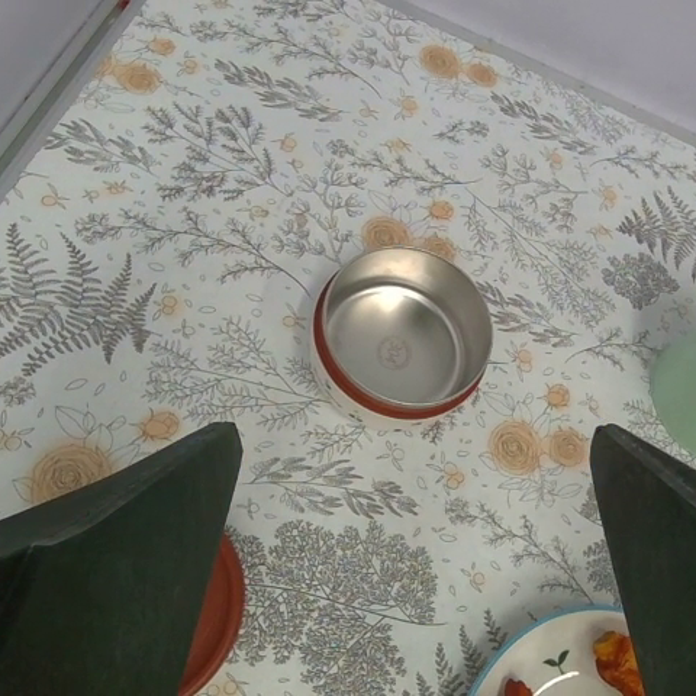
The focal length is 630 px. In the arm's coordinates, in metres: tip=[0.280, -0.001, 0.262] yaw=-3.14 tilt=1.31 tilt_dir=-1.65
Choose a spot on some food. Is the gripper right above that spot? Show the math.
Food: at (612, 645)
Spot straight below the gripper: (304, 555)
Error right in the picture: about 0.187 m
Error up in the picture: about -0.049 m
Picture right, in the arm's axes = (cos(yaw), sin(yaw)) = (cos(-3.14), sin(-3.14)) = (-1.000, -0.002)
Picture up, in the arm's axes = (-sin(yaw), cos(yaw)) = (0.002, -1.000)
Move = error right * picture right + error up * picture up = 0.187 * (-1.000, -0.002) + (-0.049) * (0.002, -1.000) = (-0.187, 0.049) m
New position = tip + move = (0.280, -0.001) + (-0.187, 0.049) = (0.093, 0.048) m
Distance to move = sqrt((-0.187)^2 + 0.049^2) = 0.193 m
Lined up (within 0.02 m)? 0.193 >= 0.02, so no
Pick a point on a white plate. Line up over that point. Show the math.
White plate: at (543, 659)
Spot straight below the gripper: (304, 555)
Error right in the picture: about 0.148 m
Error up in the picture: about -0.056 m
Picture right, in the arm's axes = (cos(yaw), sin(yaw)) = (cos(-3.14), sin(-3.14)) = (-1.000, -0.002)
Picture up, in the arm's axes = (-sin(yaw), cos(yaw)) = (0.002, -1.000)
Move = error right * picture right + error up * picture up = 0.148 * (-1.000, -0.002) + (-0.056) * (0.002, -1.000) = (-0.148, 0.056) m
New position = tip + move = (0.280, -0.001) + (-0.148, 0.056) = (0.132, 0.055) m
Distance to move = sqrt((-0.148)^2 + 0.056^2) = 0.158 m
Lined up already (within 0.02 m)? 0.158 >= 0.02, so no
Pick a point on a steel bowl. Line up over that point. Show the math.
Steel bowl: at (402, 315)
Spot straight below the gripper: (304, 555)
Error right in the picture: about 0.055 m
Error up in the picture: about 0.165 m
Picture right, in the arm's axes = (cos(yaw), sin(yaw)) = (cos(-3.14), sin(-3.14)) = (-1.000, -0.002)
Picture up, in the arm's axes = (-sin(yaw), cos(yaw)) = (0.002, -1.000)
Move = error right * picture right + error up * picture up = 0.055 * (-1.000, -0.002) + 0.165 * (0.002, -1.000) = (-0.055, -0.165) m
New position = tip + move = (0.280, -0.001) + (-0.055, -0.165) = (0.225, -0.166) m
Distance to move = sqrt((-0.055)^2 + (-0.165)^2) = 0.174 m
Lined up already (within 0.02 m)? 0.174 >= 0.02, so no
